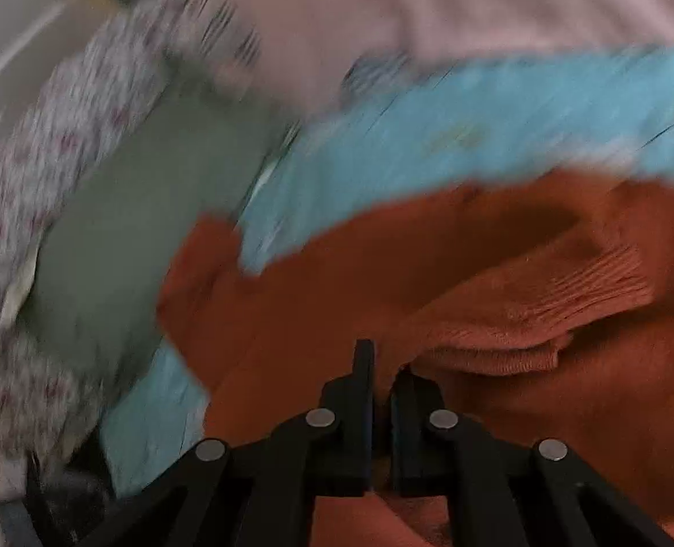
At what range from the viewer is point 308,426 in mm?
75

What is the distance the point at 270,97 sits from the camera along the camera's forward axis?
57.9 cm

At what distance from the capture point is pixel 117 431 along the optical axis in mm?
481

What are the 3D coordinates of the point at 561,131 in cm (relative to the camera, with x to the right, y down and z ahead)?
(18.5, -11.9, 23.4)

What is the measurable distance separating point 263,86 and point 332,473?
2.093 feet

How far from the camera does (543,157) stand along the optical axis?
0.240 m

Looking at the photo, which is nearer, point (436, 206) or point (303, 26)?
point (436, 206)

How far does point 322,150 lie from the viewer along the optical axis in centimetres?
50.4

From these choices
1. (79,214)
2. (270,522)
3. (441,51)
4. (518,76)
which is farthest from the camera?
(79,214)

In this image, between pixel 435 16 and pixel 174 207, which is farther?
pixel 174 207

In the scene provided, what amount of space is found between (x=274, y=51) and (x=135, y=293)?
0.438 m

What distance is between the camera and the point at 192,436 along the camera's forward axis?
353mm

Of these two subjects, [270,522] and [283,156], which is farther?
[283,156]

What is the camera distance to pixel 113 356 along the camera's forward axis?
0.511 m

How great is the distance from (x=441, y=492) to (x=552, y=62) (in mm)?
370

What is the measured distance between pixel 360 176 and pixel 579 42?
286 millimetres

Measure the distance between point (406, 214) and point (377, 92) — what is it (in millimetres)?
245

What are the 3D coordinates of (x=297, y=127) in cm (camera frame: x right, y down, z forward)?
(-7.4, -25.8, 59.3)

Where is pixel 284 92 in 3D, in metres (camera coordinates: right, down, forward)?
(-0.096, -0.306, 0.546)

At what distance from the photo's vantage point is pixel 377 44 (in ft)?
1.193

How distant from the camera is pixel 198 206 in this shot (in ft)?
1.808

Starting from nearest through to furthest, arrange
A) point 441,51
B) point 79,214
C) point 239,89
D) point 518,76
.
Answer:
point 518,76
point 441,51
point 79,214
point 239,89

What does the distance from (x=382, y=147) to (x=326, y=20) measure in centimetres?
18.5
